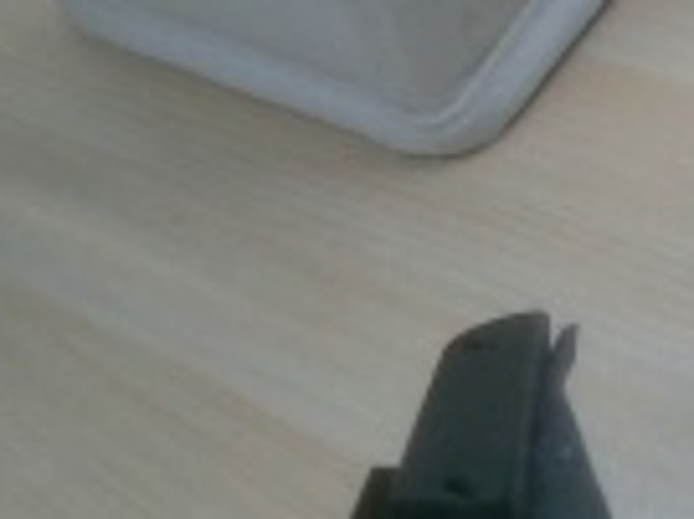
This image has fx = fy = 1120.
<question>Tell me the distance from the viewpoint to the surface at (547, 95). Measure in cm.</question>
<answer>The surface at (547, 95) sits about 18.4 centimeters away.</answer>
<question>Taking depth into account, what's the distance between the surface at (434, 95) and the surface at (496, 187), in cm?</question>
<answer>Roughly 1.7 centimeters.</answer>
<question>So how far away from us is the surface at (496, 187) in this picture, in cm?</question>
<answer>It's about 17.5 centimeters away.</answer>
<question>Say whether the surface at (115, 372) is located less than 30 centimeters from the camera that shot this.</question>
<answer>yes</answer>
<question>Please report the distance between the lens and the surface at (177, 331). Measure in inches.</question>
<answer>7.0 inches.</answer>
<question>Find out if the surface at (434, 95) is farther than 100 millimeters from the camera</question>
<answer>yes</answer>
